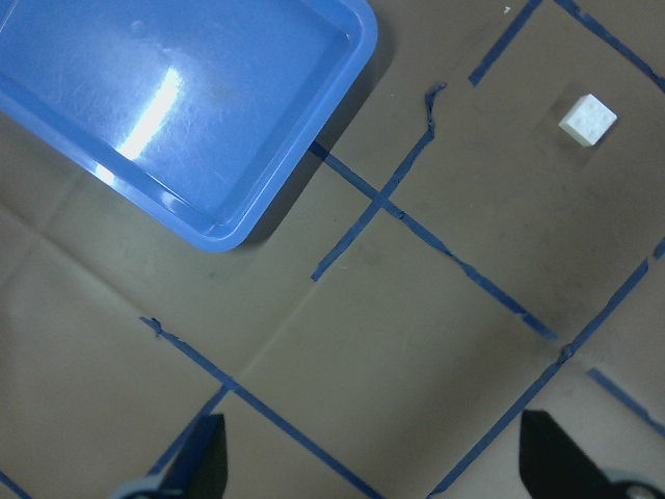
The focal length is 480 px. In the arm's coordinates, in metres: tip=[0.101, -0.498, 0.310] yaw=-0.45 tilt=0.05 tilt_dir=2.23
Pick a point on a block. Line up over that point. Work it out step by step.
Block: pixel (587, 122)
Going straight down, the gripper lands at: (361, 285)
Gap right in the picture ≈ 0.201 m
Gap up in the picture ≈ 0.147 m
Picture right, in the arm's axes = (cos(yaw), sin(yaw)) = (cos(-0.45), sin(-0.45)) = (0.900, -0.435)
Picture up, in the arm's axes = (-sin(yaw), cos(yaw)) = (0.435, 0.900)
Move = gap right × picture right + gap up × picture up = 0.201 × (0.900, -0.435) + 0.147 × (0.435, 0.900) = (0.245, 0.045) m
Target = tip + move = (0.101, -0.498) + (0.245, 0.045) = (0.346, -0.453) m
Length of the move = √(0.245² + 0.045²) = 0.249 m
Lined up before the move (within 0.02 m)? 0.249 ≥ 0.02, so no
